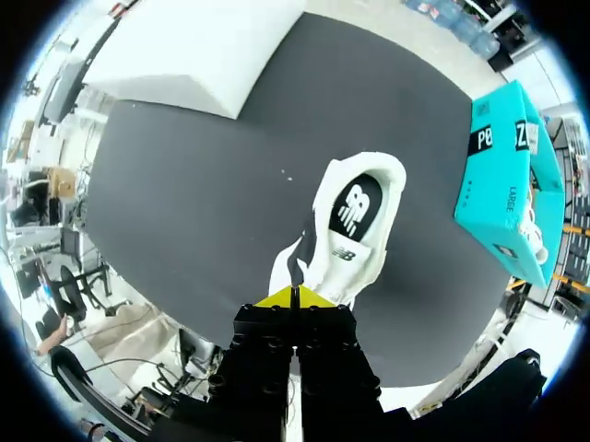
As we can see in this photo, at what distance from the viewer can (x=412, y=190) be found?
0.882ft

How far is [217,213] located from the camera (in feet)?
0.925

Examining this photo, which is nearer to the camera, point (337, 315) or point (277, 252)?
point (337, 315)

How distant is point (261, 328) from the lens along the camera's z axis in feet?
0.233

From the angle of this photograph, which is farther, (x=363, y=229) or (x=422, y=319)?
(x=422, y=319)

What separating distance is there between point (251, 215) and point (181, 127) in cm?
20.5

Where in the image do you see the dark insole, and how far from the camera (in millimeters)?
(356, 209), 235 millimeters

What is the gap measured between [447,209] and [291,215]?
10.76 inches

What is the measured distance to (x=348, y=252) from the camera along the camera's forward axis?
19.0cm

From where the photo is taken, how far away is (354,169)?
7.34 inches

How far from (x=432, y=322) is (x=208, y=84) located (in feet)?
1.768

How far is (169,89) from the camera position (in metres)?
0.177

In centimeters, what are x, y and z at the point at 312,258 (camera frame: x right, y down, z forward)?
(1.6, 4.3, 20.1)

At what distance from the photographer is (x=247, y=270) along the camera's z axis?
0.946ft

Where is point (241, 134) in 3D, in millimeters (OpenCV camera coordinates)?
(-84, -125, 270)

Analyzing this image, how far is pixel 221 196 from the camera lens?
27.9 centimetres

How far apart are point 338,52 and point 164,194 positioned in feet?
1.300

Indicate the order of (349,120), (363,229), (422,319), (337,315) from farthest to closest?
(422,319) → (349,120) → (363,229) → (337,315)
